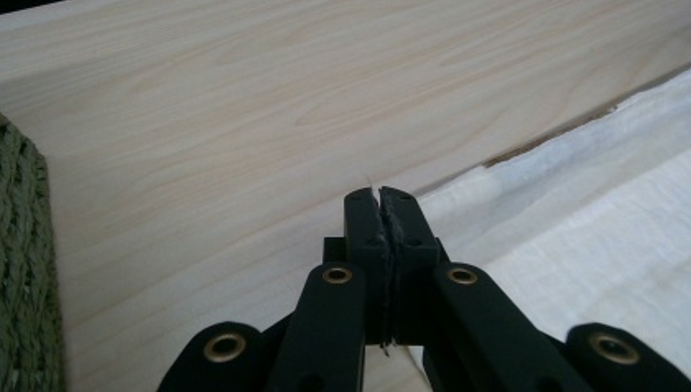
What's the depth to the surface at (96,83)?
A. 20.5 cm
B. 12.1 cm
A
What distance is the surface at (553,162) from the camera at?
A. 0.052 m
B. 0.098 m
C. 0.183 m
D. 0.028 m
C
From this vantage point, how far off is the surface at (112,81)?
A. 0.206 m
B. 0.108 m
A
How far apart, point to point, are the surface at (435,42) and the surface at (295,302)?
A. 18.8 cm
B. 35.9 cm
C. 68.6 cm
A
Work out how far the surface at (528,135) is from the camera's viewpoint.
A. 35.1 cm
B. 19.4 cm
B
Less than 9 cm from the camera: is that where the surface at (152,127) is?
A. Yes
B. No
B
